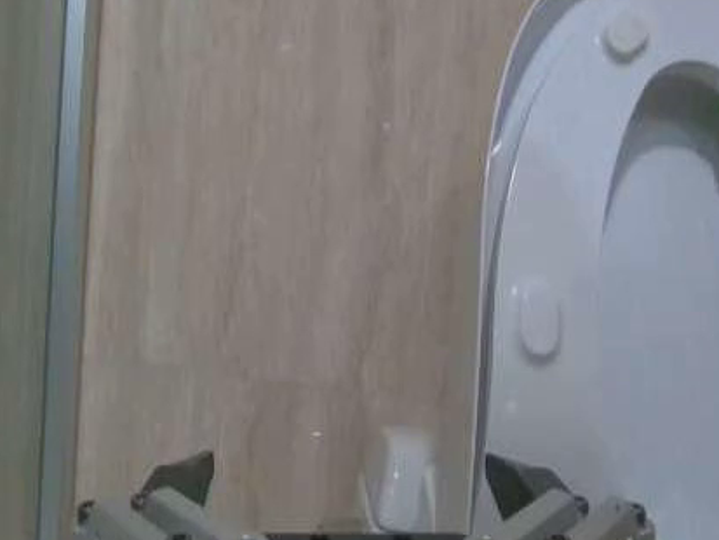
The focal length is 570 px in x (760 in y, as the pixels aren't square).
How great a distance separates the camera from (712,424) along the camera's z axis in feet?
1.699

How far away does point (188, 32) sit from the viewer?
28.30 inches

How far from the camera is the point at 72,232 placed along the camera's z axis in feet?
2.148

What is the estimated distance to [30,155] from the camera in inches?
26.45

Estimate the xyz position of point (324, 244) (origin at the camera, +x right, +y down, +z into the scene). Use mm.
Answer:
(-50, -23, 751)

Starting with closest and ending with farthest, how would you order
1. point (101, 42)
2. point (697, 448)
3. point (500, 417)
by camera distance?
point (500, 417)
point (697, 448)
point (101, 42)

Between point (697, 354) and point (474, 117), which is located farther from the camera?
point (474, 117)

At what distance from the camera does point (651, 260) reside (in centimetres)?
52.4

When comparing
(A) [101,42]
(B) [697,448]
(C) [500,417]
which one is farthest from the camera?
(A) [101,42]

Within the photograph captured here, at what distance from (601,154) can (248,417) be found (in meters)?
0.476

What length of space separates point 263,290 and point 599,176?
42.5 centimetres

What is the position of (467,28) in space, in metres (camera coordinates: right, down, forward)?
(0.140, -0.239, 0.772)

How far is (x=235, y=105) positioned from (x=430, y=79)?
0.851 ft

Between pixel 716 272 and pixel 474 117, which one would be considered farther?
pixel 474 117

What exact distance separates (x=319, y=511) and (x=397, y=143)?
1.246 feet

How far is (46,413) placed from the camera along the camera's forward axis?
633mm

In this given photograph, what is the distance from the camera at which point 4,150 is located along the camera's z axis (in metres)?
0.677

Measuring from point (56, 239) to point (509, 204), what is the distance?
20.25 inches

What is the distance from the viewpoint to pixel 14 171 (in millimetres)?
676

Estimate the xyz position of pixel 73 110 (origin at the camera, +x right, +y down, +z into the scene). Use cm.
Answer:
(-33.7, -13.9, 64.9)

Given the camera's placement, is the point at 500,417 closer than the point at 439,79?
Yes

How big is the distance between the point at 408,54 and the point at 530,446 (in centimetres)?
47.1

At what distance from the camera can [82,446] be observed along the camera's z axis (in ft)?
2.246
